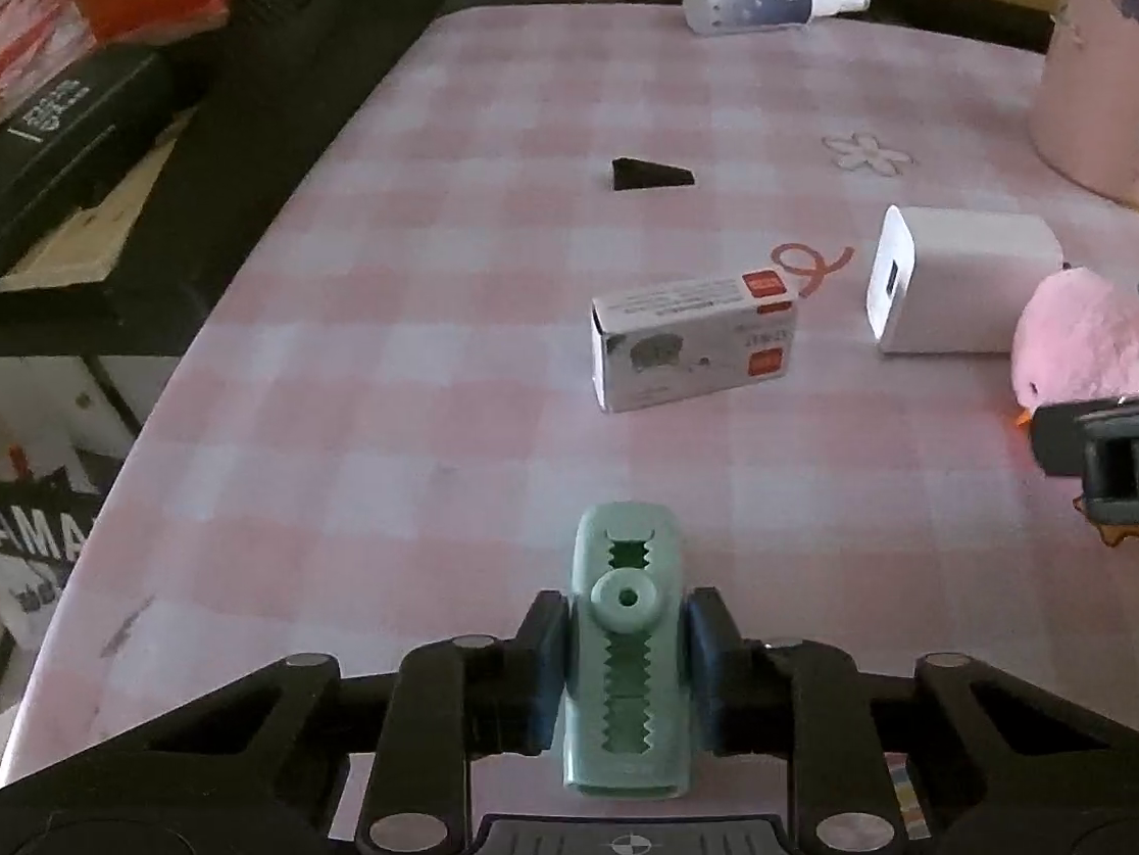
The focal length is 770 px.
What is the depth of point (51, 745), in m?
0.14
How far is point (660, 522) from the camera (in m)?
0.16
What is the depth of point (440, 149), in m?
0.31
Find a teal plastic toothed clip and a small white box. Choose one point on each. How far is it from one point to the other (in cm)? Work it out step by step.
Teal plastic toothed clip: pixel (629, 695), depth: about 13.3 cm
Small white box: pixel (696, 335), depth: about 19.8 cm
Gap in the image plane: about 7.4 cm
Depth gap = 19.8 - 13.3 = 6.5 cm
Straight-line distance = sqrt(gap in the image plane^2 + depth gap^2) = sqrt(7.4^2 + 6.5^2) = 9.8 cm
